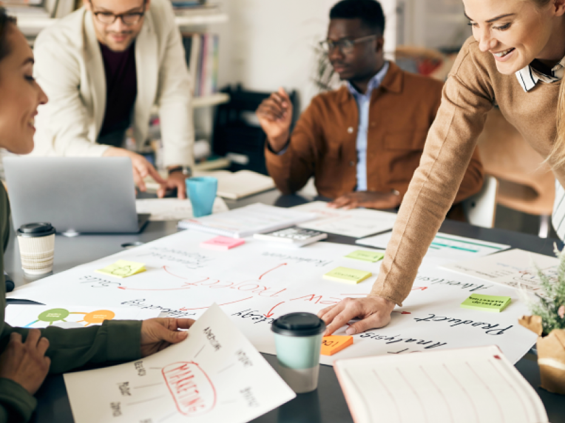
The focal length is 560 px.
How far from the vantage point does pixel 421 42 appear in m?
3.32

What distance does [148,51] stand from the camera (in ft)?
7.11

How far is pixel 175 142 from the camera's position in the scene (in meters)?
2.27

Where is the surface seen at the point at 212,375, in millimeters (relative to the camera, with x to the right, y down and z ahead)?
(-87, 205, 703)

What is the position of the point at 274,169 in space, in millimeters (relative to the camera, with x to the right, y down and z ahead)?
(-29, -143, 1936)

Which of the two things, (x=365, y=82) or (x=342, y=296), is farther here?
(x=365, y=82)

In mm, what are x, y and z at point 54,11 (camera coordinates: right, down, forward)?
(-1061, -934, 2612)

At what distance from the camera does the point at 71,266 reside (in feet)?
3.87

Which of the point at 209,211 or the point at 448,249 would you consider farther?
the point at 209,211

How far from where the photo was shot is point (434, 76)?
10.7 feet

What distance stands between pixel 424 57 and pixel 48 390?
9.75ft

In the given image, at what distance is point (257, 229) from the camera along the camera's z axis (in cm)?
138

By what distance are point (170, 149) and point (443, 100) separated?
1.41m

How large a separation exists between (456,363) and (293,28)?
3.05 m

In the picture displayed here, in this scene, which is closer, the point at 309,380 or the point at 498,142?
the point at 309,380

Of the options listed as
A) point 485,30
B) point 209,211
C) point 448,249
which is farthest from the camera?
point 209,211

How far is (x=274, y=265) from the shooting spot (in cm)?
119

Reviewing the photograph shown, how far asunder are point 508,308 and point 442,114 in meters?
0.38

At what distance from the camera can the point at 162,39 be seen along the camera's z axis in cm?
223

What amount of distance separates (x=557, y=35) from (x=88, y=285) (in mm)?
965

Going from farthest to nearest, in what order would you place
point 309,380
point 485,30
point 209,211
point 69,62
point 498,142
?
point 498,142, point 69,62, point 209,211, point 485,30, point 309,380

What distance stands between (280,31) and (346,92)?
150 cm

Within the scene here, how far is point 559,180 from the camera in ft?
4.19
